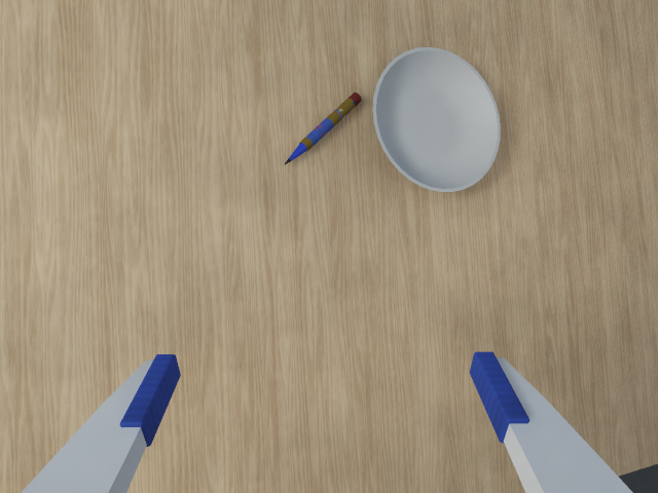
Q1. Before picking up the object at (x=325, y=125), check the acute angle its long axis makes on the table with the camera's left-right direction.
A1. approximately 46 deg

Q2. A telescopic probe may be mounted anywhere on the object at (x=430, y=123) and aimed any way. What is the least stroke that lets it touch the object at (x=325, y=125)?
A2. approximately 1.3 cm

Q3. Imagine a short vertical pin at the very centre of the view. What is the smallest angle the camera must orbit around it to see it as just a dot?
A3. approximately 19 deg

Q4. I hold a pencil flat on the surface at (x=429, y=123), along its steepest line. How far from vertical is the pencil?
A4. approximately 90 deg

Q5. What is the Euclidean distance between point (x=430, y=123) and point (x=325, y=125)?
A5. approximately 10.3 cm

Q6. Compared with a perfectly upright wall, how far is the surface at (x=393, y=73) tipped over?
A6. approximately 44 deg

